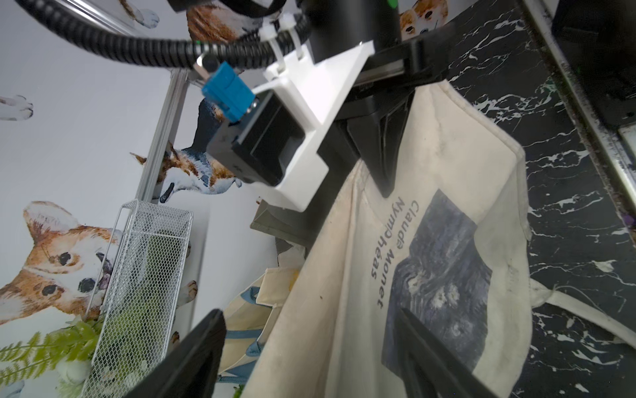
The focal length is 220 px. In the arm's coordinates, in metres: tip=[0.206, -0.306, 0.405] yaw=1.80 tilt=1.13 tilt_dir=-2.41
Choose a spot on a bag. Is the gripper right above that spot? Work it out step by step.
Bag: at (252, 311)
Where the gripper would land: (496, 310)
Offset right in the image ≈ -0.396 m
Offset up in the image ≈ 0.000 m
Image right, in the arm's axes = (cos(yaw), sin(yaw)) = (cos(1.80), sin(1.80)) = (-0.227, 0.974)
Image up, in the arm's axes = (-sin(yaw), cos(yaw)) = (-0.974, -0.227)
Move = offset right · image right + offset up · image up = -0.396 · (-0.227, 0.974) + 0.000 · (-0.974, -0.227) = (0.090, -0.386) m
Target = tip + move = (0.206, -0.306) + (0.090, -0.386) = (0.296, -0.692) m
Length of the move = √(0.090² + (-0.386)²) = 0.396 m
Lined up (within 0.02 m)? 0.396 ≥ 0.02, so no
